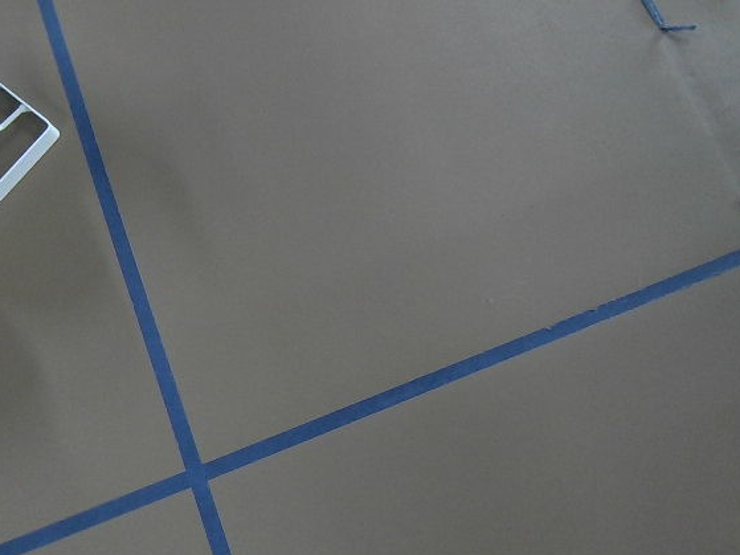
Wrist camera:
| the spot at pixel (589,17) distance from viewpoint | 439 mm |
| the spot at pixel (1,412) depth | 361 mm |
| the spot at pixel (568,363) depth (from camera) | 388 mm |
